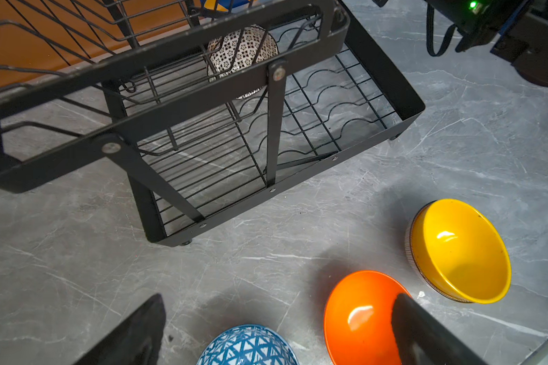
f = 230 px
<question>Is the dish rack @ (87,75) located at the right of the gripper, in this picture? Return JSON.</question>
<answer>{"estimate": false}</answer>
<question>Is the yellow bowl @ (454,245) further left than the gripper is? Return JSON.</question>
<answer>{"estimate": false}</answer>
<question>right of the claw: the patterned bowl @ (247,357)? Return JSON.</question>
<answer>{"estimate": false}</answer>
